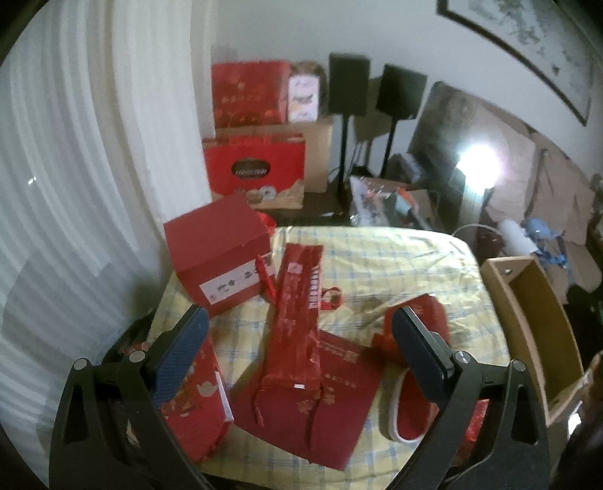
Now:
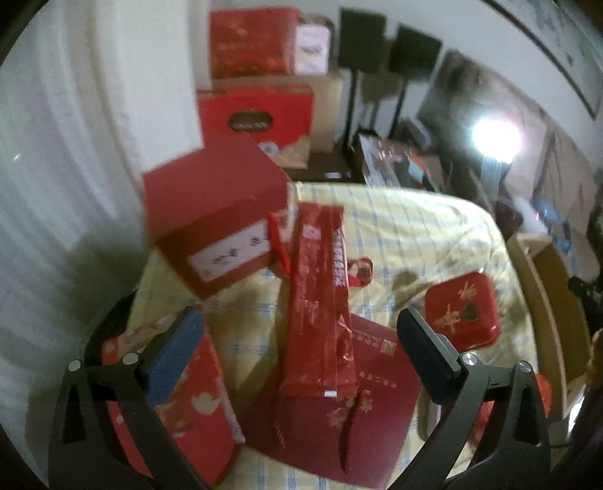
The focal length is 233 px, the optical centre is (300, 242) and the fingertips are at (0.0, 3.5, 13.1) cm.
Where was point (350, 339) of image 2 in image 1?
[317, 348]
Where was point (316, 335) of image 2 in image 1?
[291, 344]
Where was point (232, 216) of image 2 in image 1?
[230, 257]
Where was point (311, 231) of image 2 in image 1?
[294, 266]
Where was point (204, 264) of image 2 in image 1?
[210, 291]
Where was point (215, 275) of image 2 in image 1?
[218, 299]
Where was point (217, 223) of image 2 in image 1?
[219, 262]
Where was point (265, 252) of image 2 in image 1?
[256, 283]
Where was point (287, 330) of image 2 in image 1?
[270, 340]
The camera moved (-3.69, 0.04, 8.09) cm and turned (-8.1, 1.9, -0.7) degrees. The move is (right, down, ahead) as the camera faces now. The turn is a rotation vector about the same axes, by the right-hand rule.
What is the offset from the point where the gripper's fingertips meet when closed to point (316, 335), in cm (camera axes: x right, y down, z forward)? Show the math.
Same point in image 1: (291, 344)
Lens distortion: small
Without the rotation = (291, 344) rotated by (8.1, -1.9, 0.7) degrees = (283, 307)
Shift in x = 283 - 316 = -33 px
Pixels from centre = 283 - 300 = -17 px
Depth = (focal length · move right - pixels from centre · move ahead) / shift = (233 · (-3.69) - (-17) · 8.09) / (-33) = (-859.77 - (-137.53)) / (-33) = -722.24 / (-33) = 21.9 cm
Right of the camera ≈ 1.6 cm
Down from the camera ≈ 9.2 cm
Offset = (right, down, depth) - fingertips = (1.6, 9.2, 21.9) - (0.0, 3.5, 13.1) = (1.6, 5.7, 8.8) cm
Between the fingers? no
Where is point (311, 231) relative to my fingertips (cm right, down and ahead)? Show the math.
Same point in image 1: (294, 266)
Lens distortion: small
Without the rotation = (294, 266) rotated by (8.1, -1.9, 0.7) degrees = (286, 233)
Shift in x = 286 - 311 = -25 px
Pixels from centre = 286 - 300 = -14 px
Depth = (focal length · move right - pixels from centre · move ahead) / shift = (233 · (-3.69) - (-14) · 8.09) / (-25) = (-859.77 - (-113.26)) / (-25) = -746.51 / (-25) = 29.9 cm
Right of the camera = (x - centre x) · depth / focal length = (311 - 300) · 29.9 / 233 = 1.4 cm
Down from the camera = (y - centre y) · depth / focal length = (231 - 242) · 29.9 / 233 = -1.4 cm
Offset = (right, down, depth) - fingertips = (1.4, -1.4, 29.9) - (0.0, 3.5, 13.1) = (1.4, -4.9, 16.8) cm
Between the fingers? no
